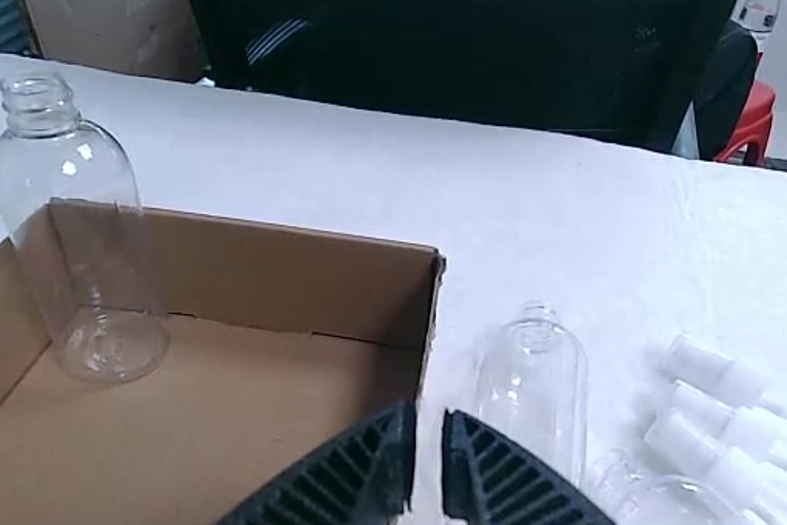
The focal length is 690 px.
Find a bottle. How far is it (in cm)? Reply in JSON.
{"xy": [63, 183], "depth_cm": 21.4}
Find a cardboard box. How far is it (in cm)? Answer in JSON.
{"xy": [83, 484], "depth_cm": 22.9}
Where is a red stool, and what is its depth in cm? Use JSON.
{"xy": [750, 134], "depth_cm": 137.0}
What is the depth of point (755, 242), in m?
0.378
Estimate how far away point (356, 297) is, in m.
0.271
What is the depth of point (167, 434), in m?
0.246
